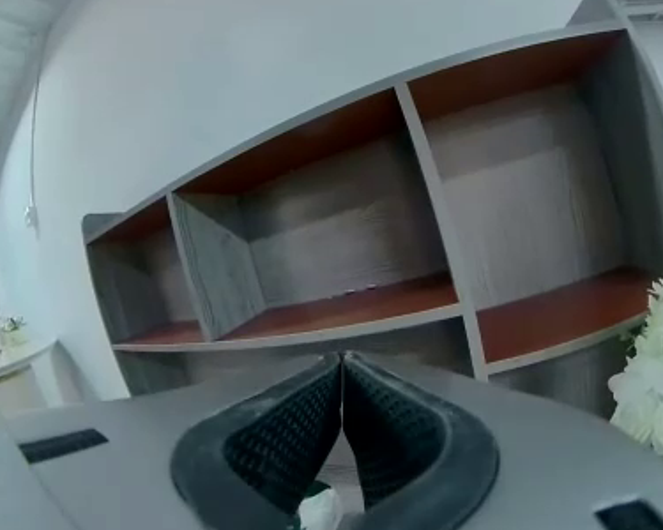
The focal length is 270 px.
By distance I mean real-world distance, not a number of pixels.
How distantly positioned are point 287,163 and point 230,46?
11.65 inches

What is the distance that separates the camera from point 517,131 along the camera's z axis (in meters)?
0.28

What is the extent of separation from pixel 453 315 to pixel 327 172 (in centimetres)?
26.2

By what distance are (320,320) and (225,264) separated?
0.579ft

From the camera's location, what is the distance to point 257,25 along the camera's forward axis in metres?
0.36

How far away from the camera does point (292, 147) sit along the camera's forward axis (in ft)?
0.98

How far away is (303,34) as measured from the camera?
338 millimetres

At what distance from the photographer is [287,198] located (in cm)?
40.5

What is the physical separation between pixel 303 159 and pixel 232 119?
0.18 metres

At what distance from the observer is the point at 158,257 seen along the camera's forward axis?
528mm

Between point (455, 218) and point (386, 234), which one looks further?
point (386, 234)

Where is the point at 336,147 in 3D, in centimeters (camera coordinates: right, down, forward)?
(0.6, -15.8, 33.8)

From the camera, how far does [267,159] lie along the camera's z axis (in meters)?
0.32

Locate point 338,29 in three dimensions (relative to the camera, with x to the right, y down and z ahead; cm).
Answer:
(0.6, -36.3, 31.8)

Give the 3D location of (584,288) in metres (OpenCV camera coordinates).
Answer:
(0.318, 0.042, 0.261)

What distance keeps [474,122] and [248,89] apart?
14.52 inches

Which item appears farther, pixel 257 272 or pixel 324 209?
pixel 257 272

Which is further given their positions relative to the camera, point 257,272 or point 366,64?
point 257,272

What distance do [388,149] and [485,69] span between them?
0.17m

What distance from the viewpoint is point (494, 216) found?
309 mm

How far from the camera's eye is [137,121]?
51.0 centimetres
